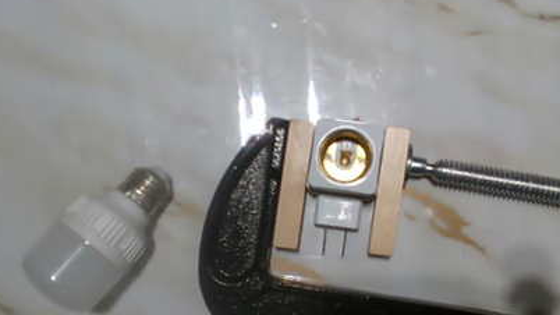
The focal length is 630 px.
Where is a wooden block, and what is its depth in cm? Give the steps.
Pixel: (298, 142)
Endpoints: (286, 248), (301, 120)
Apparent size = sqrt((301 - 286)^2 + (248 - 120)^2) = 129 px
Real size ≈ 7.5 cm
Depth = focal length * real size / apparent size = 630 * 7.5 / 129 = 36.6 cm
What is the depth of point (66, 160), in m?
0.389
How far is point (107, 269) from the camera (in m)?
0.348
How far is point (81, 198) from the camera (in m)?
0.355
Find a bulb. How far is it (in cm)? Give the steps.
Pixel: (95, 243)
Endpoints: (44, 295), (165, 173)
Apparent size = sqrt((165 - 44)^2 + (295 - 173)^2) = 172 px
Real size ≈ 9.6 cm
Depth = focal length * real size / apparent size = 630 * 9.6 / 172 = 35.2 cm
